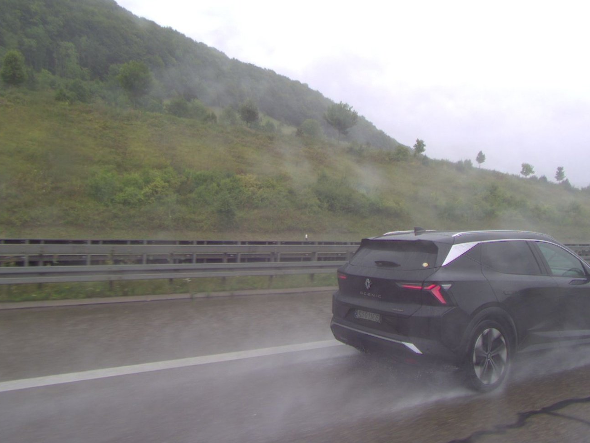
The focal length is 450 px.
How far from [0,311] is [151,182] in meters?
28.9

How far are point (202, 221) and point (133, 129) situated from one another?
22247 millimetres

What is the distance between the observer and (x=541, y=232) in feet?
203

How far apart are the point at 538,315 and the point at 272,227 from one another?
33179mm

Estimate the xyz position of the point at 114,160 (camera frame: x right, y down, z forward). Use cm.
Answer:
(-1664, -538, 4082)

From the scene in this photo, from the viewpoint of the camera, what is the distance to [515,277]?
460 centimetres

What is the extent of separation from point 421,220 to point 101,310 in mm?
44422

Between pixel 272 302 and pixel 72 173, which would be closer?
pixel 272 302

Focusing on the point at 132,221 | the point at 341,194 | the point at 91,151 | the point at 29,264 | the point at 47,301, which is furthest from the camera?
the point at 341,194

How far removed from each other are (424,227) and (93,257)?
42.1 m

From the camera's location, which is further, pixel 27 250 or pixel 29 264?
pixel 29 264

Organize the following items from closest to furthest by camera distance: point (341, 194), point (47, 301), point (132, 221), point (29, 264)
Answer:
point (47, 301), point (29, 264), point (132, 221), point (341, 194)

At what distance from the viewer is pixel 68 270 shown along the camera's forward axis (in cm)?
883

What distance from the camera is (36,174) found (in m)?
32.6

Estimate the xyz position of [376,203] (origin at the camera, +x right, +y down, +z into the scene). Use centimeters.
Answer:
(852, -183, 4716)

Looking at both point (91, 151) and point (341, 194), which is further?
point (341, 194)

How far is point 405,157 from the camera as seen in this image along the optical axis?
259ft

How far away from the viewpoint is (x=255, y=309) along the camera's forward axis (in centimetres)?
336

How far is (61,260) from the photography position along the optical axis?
34.5 ft

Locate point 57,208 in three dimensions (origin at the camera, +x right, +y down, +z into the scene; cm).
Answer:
(-1608, -89, 2978)

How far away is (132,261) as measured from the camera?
9500mm

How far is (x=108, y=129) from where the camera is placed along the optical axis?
48.4 m

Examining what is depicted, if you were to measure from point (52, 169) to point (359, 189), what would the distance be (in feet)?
94.6
